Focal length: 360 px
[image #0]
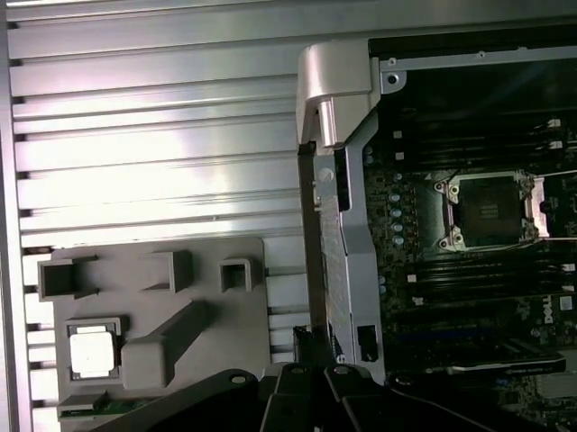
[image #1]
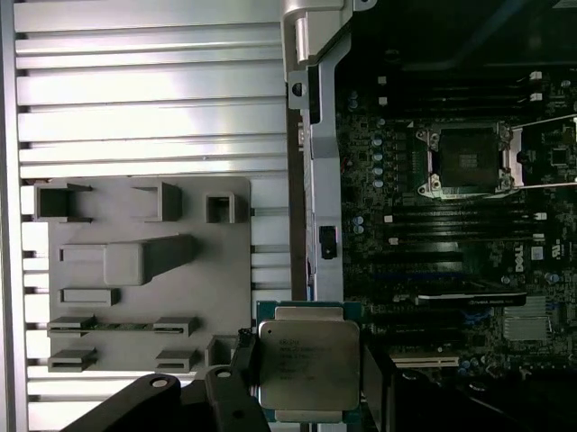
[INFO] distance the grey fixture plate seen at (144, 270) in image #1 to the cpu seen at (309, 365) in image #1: 14.3 cm.
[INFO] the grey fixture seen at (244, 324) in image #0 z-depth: 36.0 cm.
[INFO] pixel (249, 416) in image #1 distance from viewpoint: 8.7 cm.
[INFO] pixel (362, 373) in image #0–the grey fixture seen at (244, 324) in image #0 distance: 25.9 cm.
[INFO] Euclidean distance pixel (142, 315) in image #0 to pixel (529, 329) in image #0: 38.3 cm.
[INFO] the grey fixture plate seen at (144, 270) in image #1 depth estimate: 24.1 cm.
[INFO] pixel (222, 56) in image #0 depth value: 36.6 cm.
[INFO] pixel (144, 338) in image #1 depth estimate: 38.0 cm.
